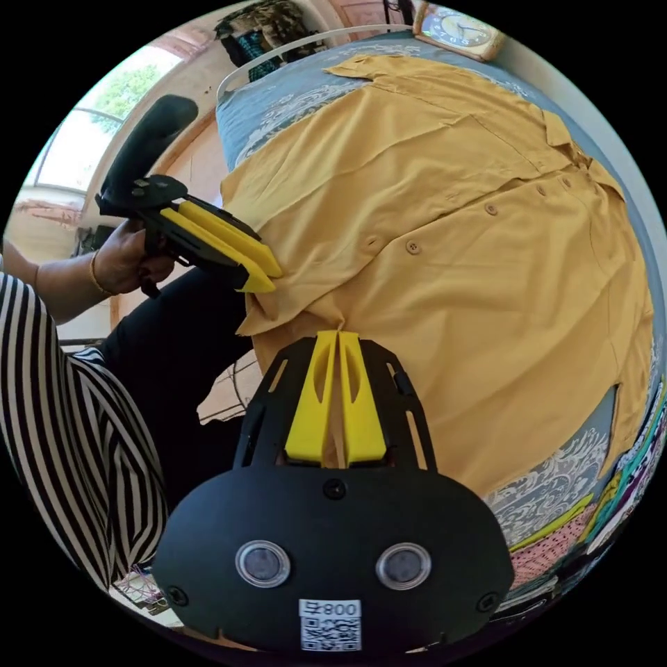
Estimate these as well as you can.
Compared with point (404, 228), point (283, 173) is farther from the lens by 4 cm.
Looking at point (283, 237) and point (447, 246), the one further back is point (283, 237).
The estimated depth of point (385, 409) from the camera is 7 cm.
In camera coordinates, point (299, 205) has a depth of 21 cm.
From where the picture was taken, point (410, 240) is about 18 cm away.
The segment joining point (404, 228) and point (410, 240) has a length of 2 cm.
